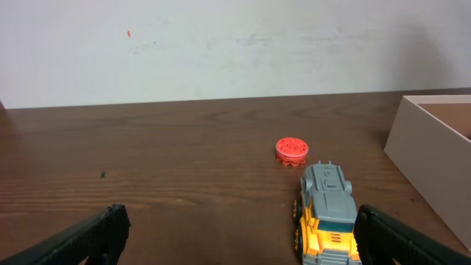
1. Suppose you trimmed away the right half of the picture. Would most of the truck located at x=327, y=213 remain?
No.
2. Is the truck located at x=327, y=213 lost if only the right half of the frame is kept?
No.
